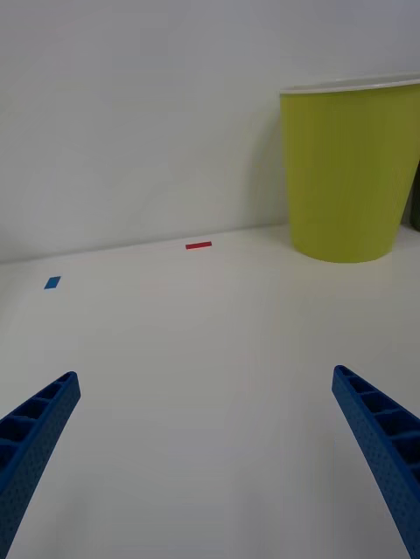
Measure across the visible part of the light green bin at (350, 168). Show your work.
Real size ~ 28.1 cm
Edges: (349, 81), (363, 260)
Size in the image = sqrt((363 - 349)**2 + (260 - 81)**2) = 180 px
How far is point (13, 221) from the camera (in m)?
0.589
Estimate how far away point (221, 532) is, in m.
0.206
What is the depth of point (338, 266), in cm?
49.9
